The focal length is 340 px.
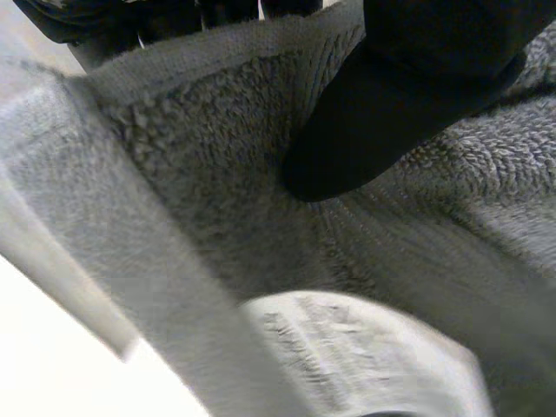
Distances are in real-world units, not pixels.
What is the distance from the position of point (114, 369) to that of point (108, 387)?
40 mm

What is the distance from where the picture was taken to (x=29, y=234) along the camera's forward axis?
0.563 m

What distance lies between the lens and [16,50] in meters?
0.491

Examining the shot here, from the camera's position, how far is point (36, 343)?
495 mm

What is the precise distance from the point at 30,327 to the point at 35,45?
418 millimetres

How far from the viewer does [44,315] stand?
1.782ft

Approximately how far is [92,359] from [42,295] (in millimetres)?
136

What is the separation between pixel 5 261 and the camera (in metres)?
0.551

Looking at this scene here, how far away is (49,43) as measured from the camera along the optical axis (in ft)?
1.628

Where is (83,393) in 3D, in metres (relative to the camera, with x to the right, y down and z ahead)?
(-0.292, 0.273, 0.506)

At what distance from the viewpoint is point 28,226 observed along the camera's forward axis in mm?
561

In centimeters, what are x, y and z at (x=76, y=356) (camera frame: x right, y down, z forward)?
(-32.4, 23.3, 54.2)

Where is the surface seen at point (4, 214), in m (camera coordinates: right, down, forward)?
(-0.444, 0.004, 0.547)

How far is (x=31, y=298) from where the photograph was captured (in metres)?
0.545

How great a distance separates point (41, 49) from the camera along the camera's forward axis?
19.56 inches

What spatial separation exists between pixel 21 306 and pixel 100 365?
158 millimetres
